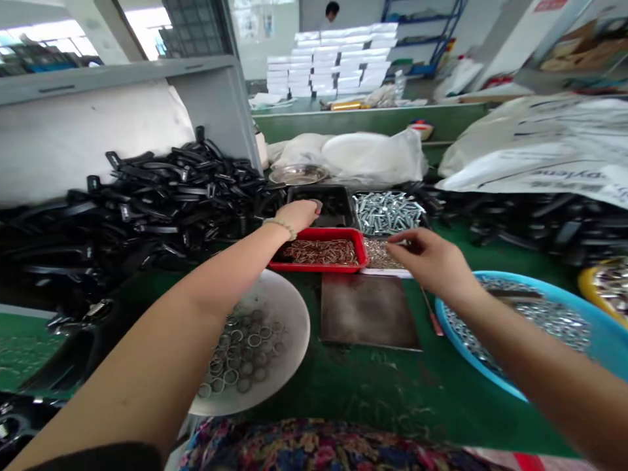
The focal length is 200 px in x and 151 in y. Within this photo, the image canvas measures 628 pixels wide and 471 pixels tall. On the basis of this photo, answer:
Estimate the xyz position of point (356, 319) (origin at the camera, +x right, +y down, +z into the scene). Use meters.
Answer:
(0.068, 0.190, 0.368)

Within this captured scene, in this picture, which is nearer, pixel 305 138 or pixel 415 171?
pixel 415 171

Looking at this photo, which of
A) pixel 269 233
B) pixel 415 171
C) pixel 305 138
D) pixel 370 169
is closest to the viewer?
pixel 269 233

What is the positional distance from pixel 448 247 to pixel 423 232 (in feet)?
0.111

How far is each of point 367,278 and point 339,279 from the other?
0.054m

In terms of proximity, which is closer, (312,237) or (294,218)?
(294,218)

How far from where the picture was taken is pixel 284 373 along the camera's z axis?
0.300 m

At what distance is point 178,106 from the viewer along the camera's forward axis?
442 mm

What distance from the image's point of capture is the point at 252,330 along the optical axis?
0.341 metres

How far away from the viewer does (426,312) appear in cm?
39.3

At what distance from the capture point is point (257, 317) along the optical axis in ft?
1.188

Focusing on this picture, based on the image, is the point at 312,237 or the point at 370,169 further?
the point at 370,169

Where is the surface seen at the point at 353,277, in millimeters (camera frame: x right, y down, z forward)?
(74, 112, 426)

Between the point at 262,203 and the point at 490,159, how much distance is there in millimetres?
524

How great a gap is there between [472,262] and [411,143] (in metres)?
0.408

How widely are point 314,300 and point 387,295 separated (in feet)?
0.438

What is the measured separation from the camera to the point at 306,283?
1.448ft

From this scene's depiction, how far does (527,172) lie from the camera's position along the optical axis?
46.9 cm

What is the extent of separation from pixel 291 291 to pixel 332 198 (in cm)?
37.4

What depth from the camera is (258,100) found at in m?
1.493

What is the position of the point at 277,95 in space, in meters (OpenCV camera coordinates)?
(-0.311, -1.539, 1.564)

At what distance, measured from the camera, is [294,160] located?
0.685 meters

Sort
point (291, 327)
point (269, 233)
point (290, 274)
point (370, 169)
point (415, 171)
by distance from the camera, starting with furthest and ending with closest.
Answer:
point (370, 169) → point (415, 171) → point (290, 274) → point (291, 327) → point (269, 233)
